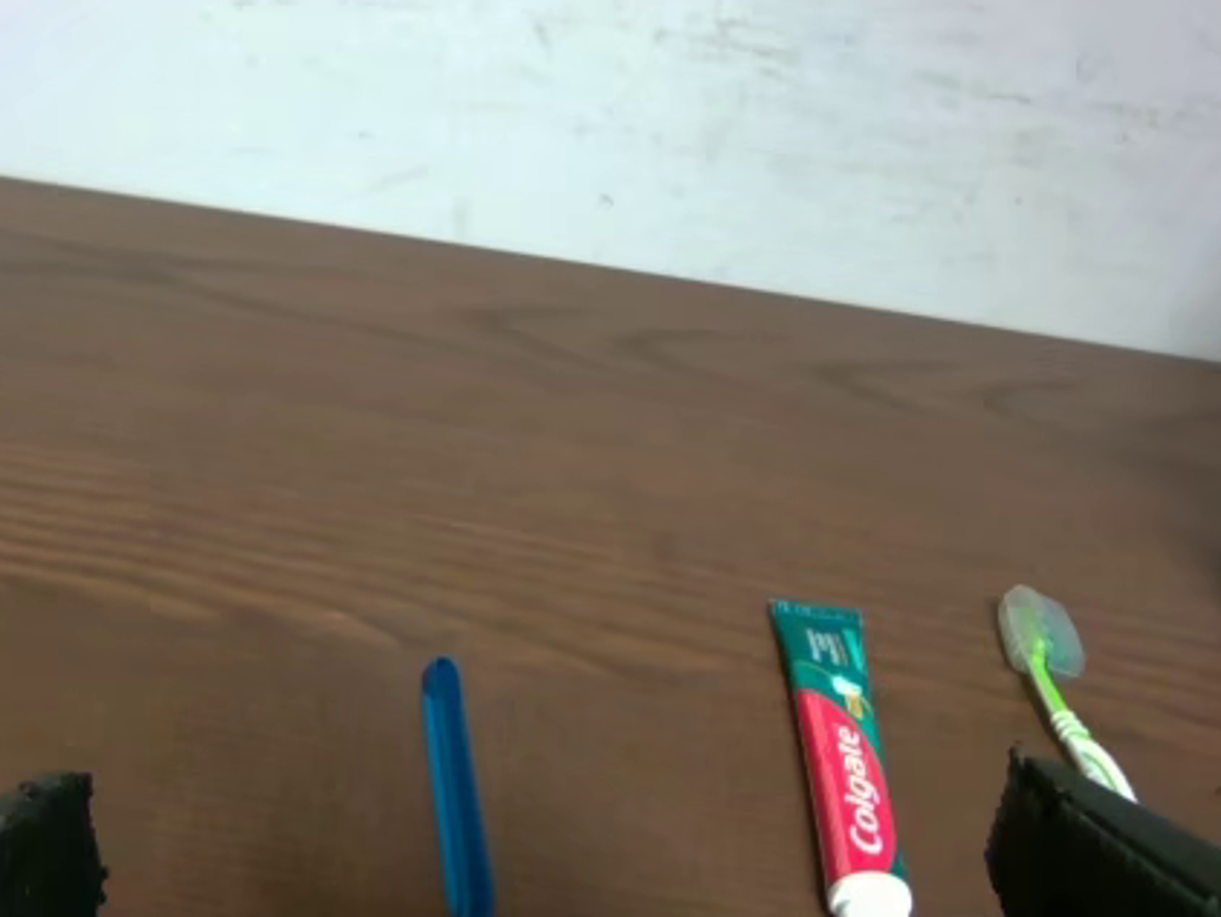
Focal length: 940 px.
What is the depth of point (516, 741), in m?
0.296
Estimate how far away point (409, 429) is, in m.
0.425
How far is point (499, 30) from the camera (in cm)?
51.7
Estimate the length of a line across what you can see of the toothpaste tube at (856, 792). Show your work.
Physical size ≈ 2.2 cm
Edges: (813, 800), (884, 787)
Size in the image = √((884 − 813)² + (800 − 787)²) = 72 px
